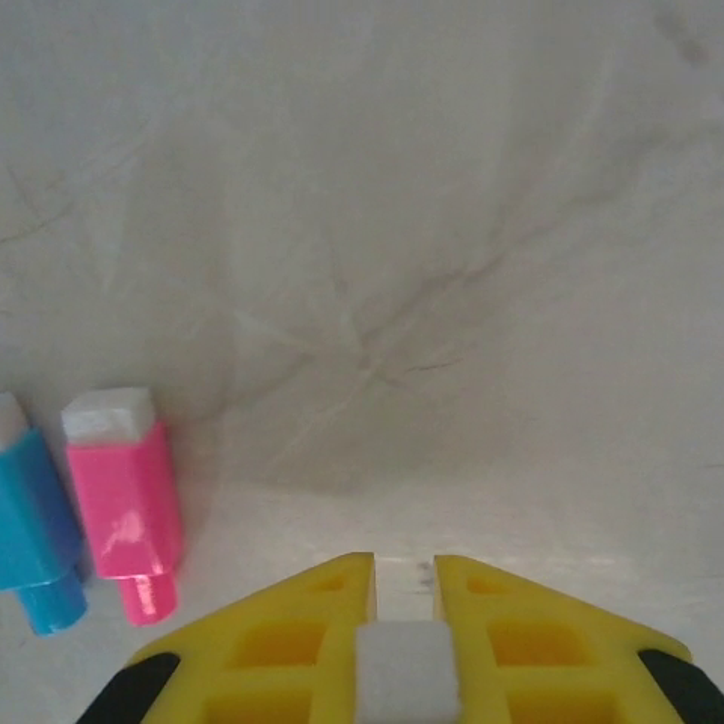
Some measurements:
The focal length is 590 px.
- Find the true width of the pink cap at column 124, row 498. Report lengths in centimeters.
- around 1.5 centimeters
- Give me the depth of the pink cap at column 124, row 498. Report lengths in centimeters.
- around 9.3 centimeters
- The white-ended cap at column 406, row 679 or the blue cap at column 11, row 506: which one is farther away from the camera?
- the blue cap
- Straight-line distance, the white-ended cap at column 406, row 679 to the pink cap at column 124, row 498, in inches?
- around 2.3 inches
